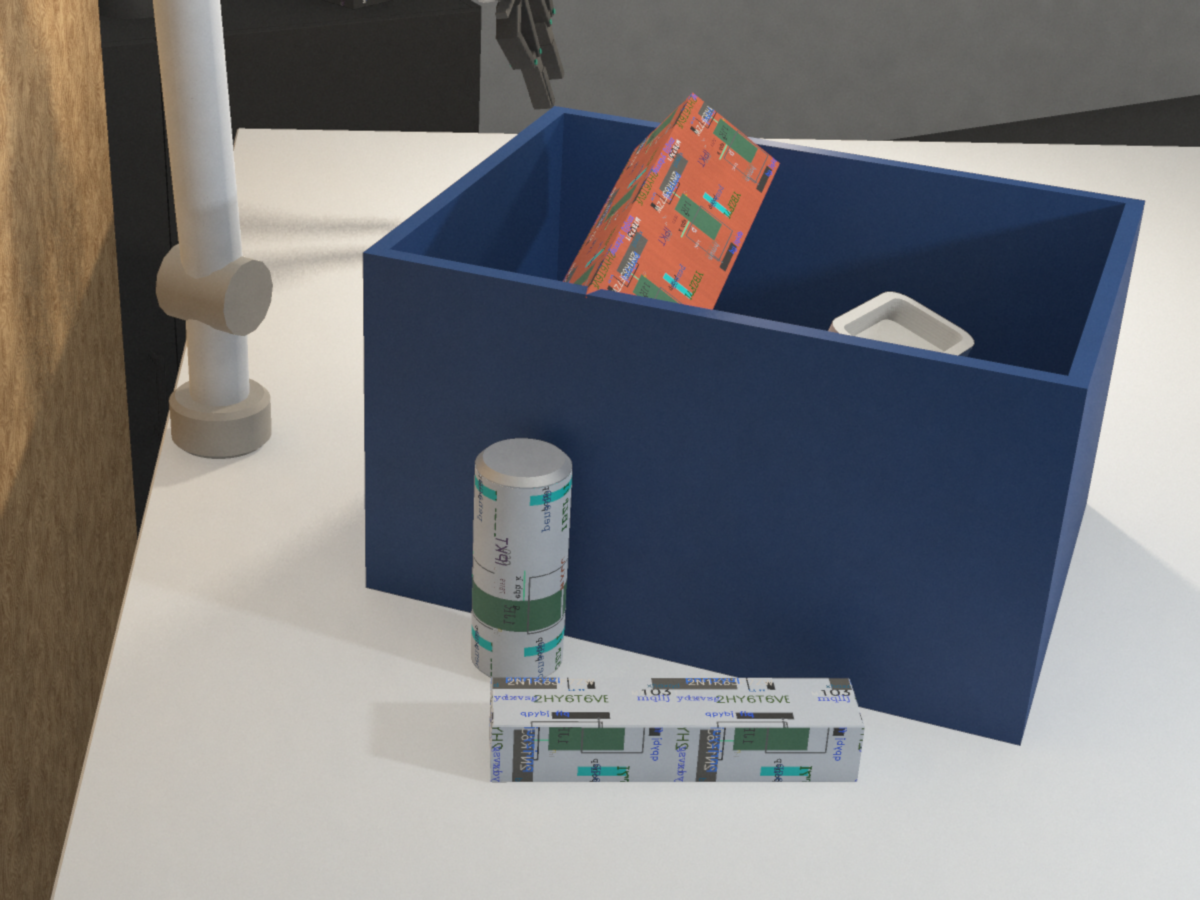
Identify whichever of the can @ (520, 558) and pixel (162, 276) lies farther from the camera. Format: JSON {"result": "pixel (162, 276)"}
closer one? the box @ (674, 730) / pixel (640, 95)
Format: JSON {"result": "box @ (674, 730)"}
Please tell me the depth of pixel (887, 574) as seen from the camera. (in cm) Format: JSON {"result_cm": 103.7}
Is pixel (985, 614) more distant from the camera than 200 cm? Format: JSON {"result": false}
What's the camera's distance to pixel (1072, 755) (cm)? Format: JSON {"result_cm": 104.9}
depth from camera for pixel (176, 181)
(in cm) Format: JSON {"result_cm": 122.0}
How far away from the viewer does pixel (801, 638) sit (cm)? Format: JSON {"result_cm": 107.3}
